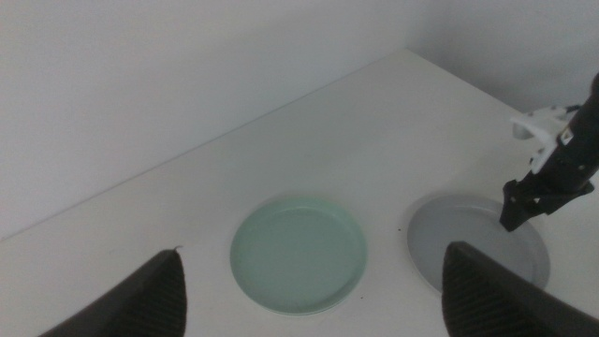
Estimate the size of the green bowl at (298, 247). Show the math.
Real size: about 18.5 cm
Edge pixels: (230, 255), (366, 255)
Apparent size = 366 - 230 = 136 px
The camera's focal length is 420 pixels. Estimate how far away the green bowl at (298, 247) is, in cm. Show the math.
Distance = focal length * real size / apparent size = 420 * 18.5 / 136 = 57.1 cm
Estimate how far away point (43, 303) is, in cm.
55.5
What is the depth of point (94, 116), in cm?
59.6
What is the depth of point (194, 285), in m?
0.56
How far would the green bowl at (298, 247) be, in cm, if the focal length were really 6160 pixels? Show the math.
Distance = focal length * real size / apparent size = 6160 * 18.5 / 136 = 837.9 cm
